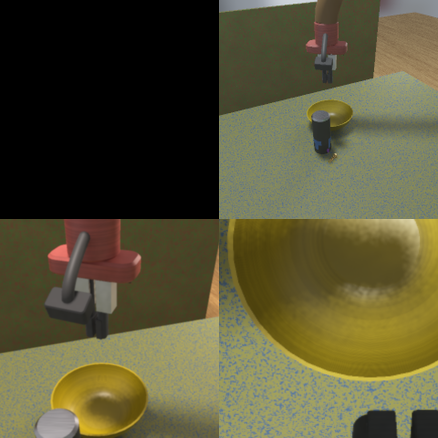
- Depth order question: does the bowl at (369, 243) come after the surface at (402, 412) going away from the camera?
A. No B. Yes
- A
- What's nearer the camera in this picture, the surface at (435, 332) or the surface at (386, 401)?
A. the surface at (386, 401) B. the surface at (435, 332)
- B
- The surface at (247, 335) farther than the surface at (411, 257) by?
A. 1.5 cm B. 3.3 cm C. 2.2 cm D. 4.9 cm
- D
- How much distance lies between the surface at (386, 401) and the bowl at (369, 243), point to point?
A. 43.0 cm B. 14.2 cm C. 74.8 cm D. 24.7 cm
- B
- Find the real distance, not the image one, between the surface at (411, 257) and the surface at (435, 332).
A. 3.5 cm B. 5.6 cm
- B
